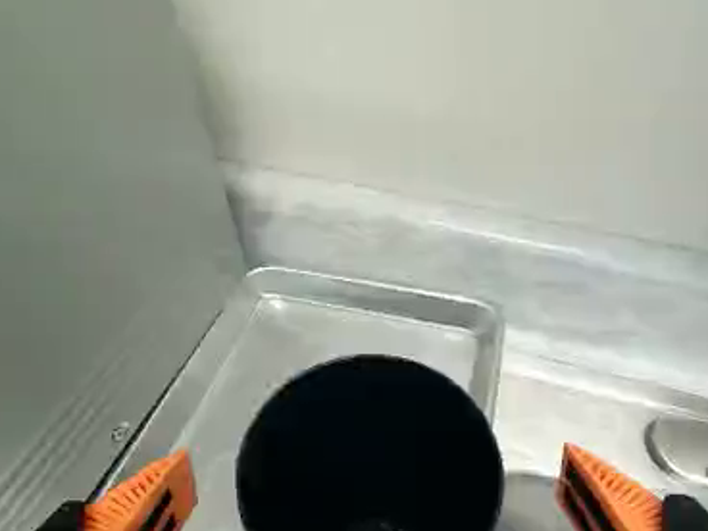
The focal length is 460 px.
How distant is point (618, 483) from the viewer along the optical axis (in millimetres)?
133

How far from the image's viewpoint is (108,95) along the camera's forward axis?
0.846 ft

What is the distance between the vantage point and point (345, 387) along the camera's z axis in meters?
0.183

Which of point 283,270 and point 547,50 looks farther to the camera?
point 283,270

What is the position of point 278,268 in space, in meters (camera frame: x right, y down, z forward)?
(-0.070, 0.005, 0.435)

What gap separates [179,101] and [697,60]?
302mm

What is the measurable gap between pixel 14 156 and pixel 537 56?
28.3cm

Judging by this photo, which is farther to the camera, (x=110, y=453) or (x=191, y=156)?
(x=191, y=156)

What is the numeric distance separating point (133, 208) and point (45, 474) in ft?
0.517

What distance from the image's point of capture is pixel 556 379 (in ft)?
1.195

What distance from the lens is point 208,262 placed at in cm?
36.5

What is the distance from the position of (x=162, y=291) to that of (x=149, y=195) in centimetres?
6.4

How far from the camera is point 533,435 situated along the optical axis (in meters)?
0.327

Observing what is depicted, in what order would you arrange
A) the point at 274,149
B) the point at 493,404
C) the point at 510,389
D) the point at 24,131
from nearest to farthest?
the point at 24,131
the point at 493,404
the point at 510,389
the point at 274,149

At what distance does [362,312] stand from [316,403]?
0.241 meters

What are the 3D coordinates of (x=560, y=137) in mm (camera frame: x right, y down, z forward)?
(139, -83, 323)

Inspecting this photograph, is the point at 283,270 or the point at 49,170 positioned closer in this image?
the point at 49,170

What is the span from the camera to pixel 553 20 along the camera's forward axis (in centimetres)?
28.8

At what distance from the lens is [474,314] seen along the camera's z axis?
15.37 inches

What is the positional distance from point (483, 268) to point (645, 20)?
0.589 ft

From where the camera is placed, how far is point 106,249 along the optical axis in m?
0.268

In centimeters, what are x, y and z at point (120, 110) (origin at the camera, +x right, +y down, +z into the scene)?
(-12.3, -7.9, 26.6)

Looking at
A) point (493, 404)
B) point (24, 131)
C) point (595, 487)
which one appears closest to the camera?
point (595, 487)
